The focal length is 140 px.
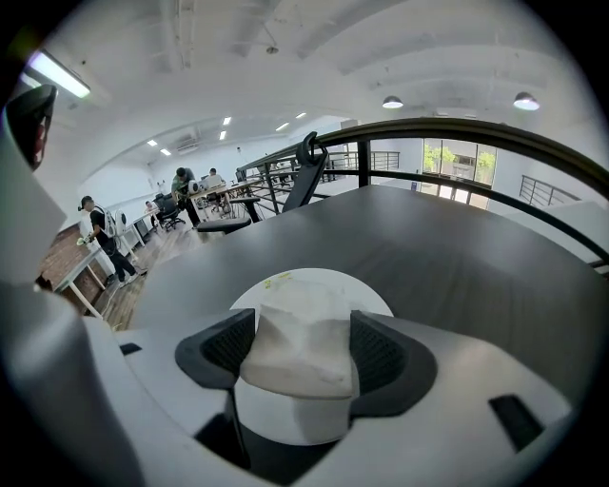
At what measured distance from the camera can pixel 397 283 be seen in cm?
14.2

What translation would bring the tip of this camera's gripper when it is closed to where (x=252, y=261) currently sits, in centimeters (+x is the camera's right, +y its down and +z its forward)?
(-7.3, -2.5, 11.5)

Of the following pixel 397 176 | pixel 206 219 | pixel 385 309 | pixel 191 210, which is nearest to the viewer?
pixel 385 309

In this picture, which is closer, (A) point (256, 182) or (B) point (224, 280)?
(B) point (224, 280)

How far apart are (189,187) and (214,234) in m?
1.08

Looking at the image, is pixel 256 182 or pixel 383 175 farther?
pixel 256 182

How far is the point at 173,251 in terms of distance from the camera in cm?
218.8

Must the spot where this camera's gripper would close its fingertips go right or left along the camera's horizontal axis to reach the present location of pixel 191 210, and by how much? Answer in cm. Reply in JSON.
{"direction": "left", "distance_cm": 255.9}

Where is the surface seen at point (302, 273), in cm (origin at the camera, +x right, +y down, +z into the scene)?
(-0.1, 3.6, 16.7)

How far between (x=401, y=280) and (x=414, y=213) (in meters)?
0.23

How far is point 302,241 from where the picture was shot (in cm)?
25.0

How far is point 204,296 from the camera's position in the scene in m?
0.17

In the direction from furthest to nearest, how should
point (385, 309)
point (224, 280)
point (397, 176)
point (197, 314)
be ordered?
point (397, 176), point (224, 280), point (197, 314), point (385, 309)

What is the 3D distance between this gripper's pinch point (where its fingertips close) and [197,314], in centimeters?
13.2

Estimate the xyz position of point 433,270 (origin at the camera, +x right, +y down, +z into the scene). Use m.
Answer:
(0.164, 0.034, 0.143)

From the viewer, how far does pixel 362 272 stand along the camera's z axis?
167mm

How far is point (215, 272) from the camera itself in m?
0.21

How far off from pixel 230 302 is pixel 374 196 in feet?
1.50

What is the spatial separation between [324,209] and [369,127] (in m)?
0.50

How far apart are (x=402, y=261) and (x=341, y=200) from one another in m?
0.29

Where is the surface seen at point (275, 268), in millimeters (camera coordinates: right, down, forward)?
(-39, 36, 199)

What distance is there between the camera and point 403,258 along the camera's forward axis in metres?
0.17

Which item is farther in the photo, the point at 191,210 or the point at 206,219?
the point at 206,219

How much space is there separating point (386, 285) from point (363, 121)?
665.3 cm

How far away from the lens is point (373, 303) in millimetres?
119

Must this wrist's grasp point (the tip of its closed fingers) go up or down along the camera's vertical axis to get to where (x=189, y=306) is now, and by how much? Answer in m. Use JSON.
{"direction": "down", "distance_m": 0.032}

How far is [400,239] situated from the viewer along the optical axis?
20.9 cm
